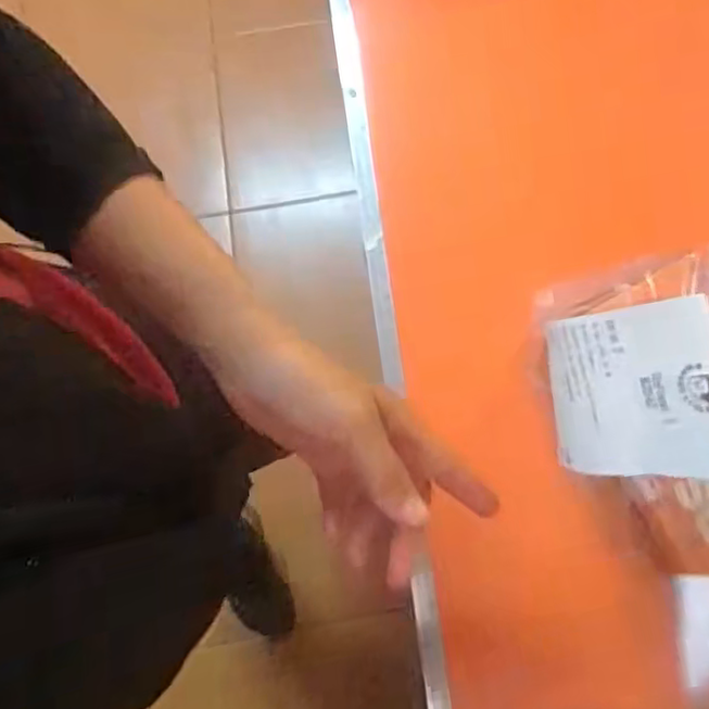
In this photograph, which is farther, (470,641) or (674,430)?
(470,641)

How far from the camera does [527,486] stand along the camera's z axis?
2.016 ft

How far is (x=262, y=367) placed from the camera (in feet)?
1.061

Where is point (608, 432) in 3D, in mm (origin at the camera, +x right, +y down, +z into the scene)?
(124, 37, 319)

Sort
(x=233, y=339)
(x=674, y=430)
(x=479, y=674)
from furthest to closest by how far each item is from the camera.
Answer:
(x=479, y=674), (x=233, y=339), (x=674, y=430)

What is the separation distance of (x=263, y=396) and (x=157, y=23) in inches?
73.04

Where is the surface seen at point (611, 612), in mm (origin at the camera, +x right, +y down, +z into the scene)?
(208, 205, 540)

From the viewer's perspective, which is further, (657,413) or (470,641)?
(470,641)

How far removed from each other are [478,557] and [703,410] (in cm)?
37.4

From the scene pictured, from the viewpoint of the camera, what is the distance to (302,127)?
1.945 metres

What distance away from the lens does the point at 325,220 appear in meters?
1.467

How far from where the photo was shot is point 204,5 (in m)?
1.890

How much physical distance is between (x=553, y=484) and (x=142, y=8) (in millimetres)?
1770

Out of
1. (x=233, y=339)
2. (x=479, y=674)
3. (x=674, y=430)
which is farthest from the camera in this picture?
(x=479, y=674)

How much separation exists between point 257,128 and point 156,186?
171.4cm

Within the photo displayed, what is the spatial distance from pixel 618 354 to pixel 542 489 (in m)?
0.332

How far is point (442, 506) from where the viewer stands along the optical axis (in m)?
0.633

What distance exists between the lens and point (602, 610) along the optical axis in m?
0.545

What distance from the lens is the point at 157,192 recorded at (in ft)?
1.155

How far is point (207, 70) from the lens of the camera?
1.929 m

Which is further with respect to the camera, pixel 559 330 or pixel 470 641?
pixel 470 641

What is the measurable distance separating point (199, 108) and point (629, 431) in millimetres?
1854

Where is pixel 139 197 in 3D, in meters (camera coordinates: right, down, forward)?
(-0.097, -0.076, 0.344)
